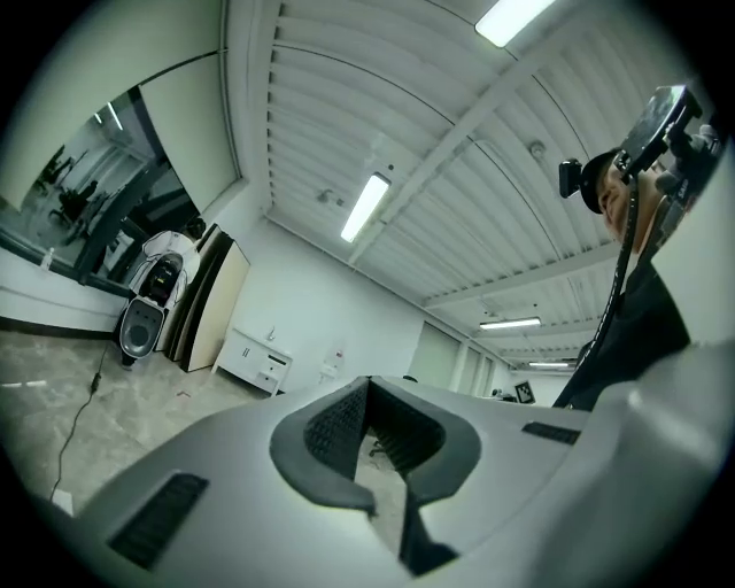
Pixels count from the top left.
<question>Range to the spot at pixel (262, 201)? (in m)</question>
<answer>The spot at pixel (262, 201) appears at a camera distance of 2.70m.</answer>
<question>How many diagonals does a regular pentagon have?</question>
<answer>A regular pentagon has five diagonals.</answer>
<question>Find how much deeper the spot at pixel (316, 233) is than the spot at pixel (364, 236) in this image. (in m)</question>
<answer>Compared with the spot at pixel (364, 236), the spot at pixel (316, 233) is farther from the lens by 0.68m.</answer>
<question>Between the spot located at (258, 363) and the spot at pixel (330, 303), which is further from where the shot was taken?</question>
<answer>Of the spot at pixel (330, 303) and the spot located at (258, 363), the one sitting further away is the spot at pixel (330, 303).</answer>
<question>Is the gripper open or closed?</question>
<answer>Not clear from this view</answer>
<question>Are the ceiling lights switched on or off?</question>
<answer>Switched on</answer>
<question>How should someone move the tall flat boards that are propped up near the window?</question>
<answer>Steady them so none topple</answer>
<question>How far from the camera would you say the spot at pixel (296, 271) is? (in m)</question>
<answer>From where the picture was taken, the spot at pixel (296, 271) is about 3.22m away.</answer>
